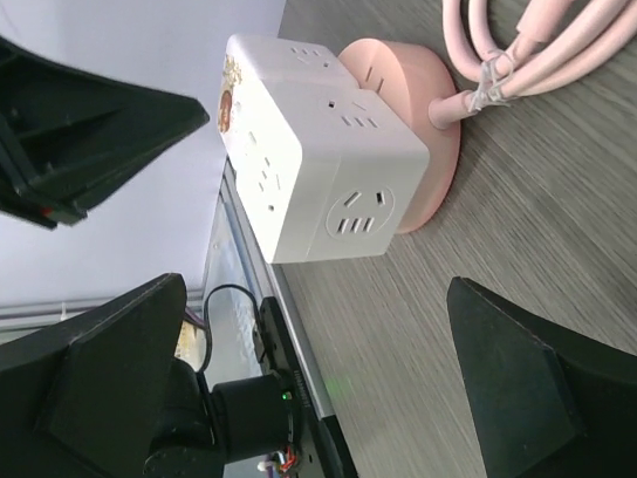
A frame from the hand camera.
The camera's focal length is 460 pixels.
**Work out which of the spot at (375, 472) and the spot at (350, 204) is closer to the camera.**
That's the spot at (350, 204).

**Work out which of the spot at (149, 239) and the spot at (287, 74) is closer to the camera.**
That's the spot at (287, 74).

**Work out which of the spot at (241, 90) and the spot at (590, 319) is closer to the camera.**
That's the spot at (590, 319).

